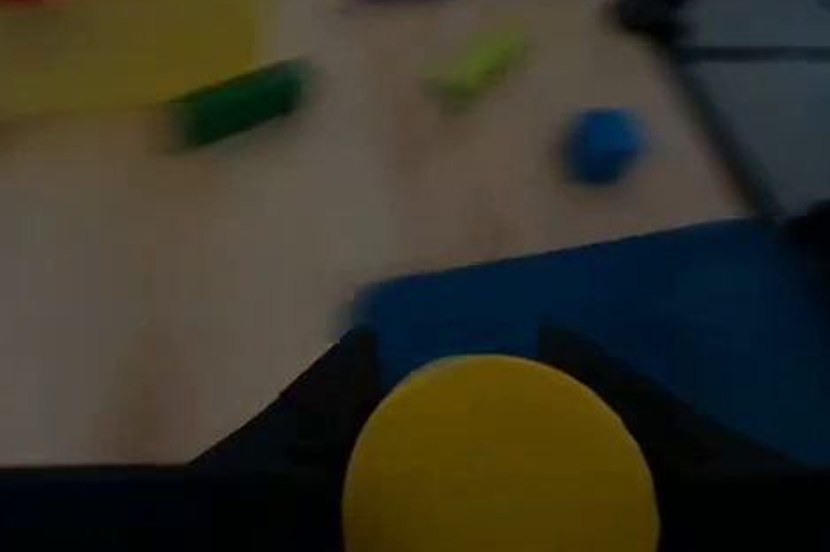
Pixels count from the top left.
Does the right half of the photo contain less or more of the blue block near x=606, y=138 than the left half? more
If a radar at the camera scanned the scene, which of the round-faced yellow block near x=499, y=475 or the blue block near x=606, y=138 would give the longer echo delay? the blue block
